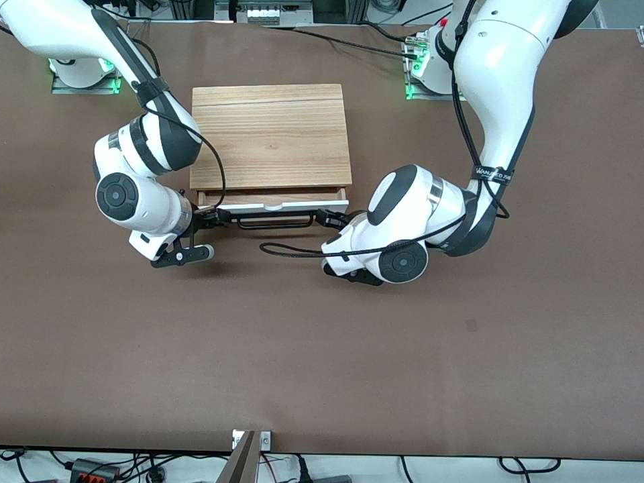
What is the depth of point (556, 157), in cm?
119.9
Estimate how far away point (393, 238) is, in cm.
61.6
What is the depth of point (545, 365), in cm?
101.7
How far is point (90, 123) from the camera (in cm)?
123.6
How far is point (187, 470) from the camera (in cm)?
95.2
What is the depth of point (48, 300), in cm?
107.2
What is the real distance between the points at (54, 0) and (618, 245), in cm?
134.9
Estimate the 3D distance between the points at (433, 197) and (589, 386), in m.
0.743
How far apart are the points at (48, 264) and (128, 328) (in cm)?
27.1
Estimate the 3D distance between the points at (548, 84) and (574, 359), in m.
0.783
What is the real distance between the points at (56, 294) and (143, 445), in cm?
41.9
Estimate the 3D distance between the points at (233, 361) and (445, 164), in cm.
76.6
